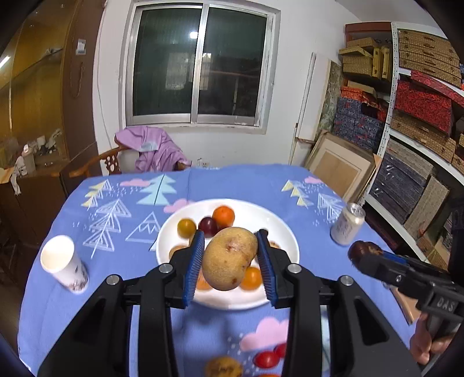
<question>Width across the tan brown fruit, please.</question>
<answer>Around 2.8 cm, I'd say.</answer>
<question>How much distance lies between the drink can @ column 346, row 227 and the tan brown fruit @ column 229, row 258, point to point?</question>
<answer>I get 36.1 cm.</answer>
